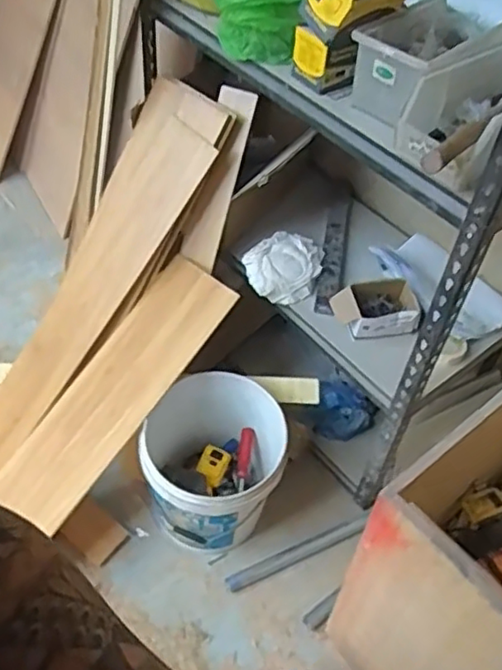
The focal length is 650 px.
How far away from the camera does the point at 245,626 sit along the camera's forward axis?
141.5 centimetres

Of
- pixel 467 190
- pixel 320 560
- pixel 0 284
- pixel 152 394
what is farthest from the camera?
pixel 0 284

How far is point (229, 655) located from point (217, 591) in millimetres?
129

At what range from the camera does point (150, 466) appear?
4.178 feet

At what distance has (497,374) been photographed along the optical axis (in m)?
1.47

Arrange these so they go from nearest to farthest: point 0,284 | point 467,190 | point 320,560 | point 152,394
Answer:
1. point 467,190
2. point 152,394
3. point 320,560
4. point 0,284

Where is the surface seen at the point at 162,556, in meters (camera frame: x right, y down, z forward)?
(-0.199, 0.496, 1.489)

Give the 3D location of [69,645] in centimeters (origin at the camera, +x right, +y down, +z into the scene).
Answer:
(-9.1, 15.5, 33.3)

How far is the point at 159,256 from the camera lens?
145.2cm

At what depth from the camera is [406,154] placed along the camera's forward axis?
947 millimetres

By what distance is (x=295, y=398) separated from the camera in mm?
1449

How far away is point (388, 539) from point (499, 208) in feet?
1.67

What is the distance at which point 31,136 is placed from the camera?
2.36m

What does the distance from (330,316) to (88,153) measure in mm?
791

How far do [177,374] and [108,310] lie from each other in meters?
0.26

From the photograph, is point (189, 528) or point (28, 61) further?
point (28, 61)

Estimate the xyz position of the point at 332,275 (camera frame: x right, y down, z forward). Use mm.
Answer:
(186, -137, 1480)

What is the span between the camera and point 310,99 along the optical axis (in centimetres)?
111.7

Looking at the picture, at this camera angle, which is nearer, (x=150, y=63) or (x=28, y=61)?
(x=150, y=63)

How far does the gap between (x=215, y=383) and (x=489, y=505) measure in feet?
2.07

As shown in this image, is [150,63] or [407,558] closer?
[407,558]

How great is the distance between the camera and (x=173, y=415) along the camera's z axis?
1490mm

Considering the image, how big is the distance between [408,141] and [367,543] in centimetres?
62.0
